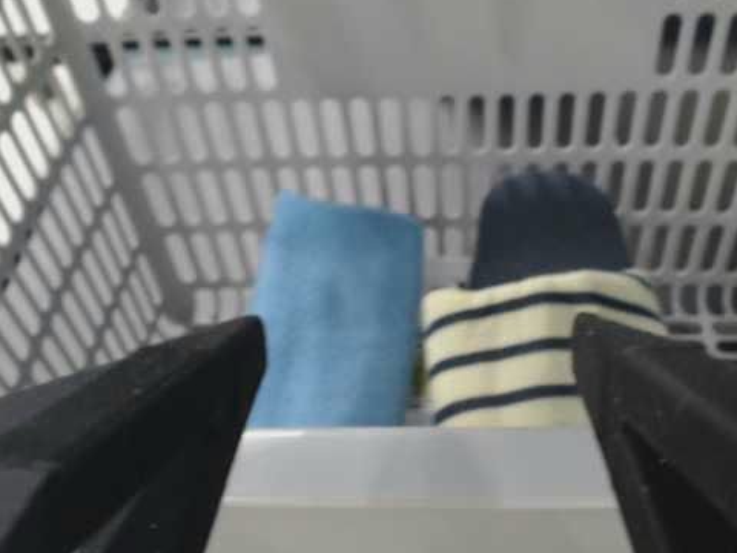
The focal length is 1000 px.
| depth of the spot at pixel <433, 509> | 21.6 cm |
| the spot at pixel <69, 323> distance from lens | 44.2 cm |
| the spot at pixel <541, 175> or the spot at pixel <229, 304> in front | the spot at pixel <541, 175> |
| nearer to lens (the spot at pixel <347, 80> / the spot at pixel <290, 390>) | the spot at pixel <290, 390> |
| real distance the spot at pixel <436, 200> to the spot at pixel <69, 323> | 18.4 cm |
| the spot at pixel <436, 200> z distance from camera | 49.9 cm |
